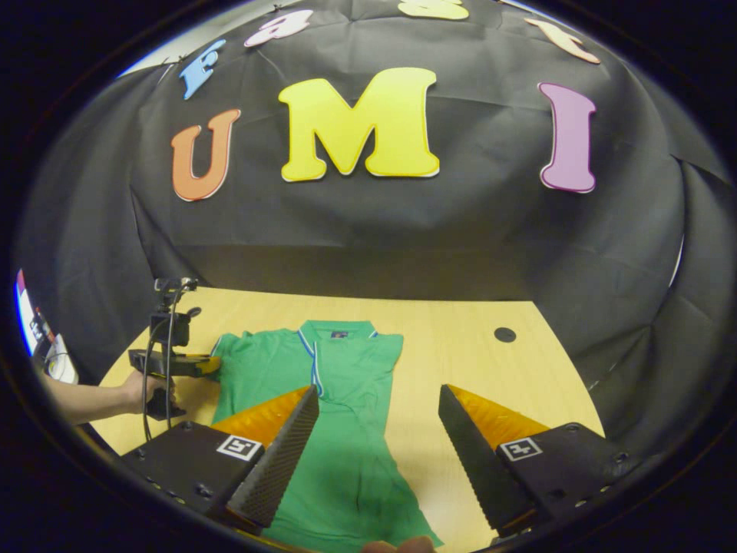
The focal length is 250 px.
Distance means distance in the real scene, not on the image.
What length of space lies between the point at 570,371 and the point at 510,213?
40.5cm

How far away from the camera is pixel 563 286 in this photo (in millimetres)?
499

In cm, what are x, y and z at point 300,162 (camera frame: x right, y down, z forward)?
(-15.2, -28.4, 47.5)

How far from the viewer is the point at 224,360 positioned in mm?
424

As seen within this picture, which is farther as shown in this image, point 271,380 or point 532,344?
point 532,344

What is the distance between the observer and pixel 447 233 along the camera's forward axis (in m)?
0.49

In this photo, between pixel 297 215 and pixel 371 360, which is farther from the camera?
pixel 297 215

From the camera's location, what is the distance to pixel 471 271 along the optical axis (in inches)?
21.69

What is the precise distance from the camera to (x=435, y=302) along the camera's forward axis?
0.63 m

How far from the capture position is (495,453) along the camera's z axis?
59 millimetres

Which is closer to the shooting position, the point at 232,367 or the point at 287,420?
the point at 287,420

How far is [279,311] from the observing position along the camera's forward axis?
60.9 centimetres

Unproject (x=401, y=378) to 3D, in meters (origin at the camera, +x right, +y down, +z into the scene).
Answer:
(0.058, 0.206, 0.404)

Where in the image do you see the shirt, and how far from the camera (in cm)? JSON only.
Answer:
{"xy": [340, 430], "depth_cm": 30.0}

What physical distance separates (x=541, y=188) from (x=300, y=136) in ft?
1.73

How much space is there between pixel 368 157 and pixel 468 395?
1.582ft

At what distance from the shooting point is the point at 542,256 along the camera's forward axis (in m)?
0.48

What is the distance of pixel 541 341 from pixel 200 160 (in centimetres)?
103.1
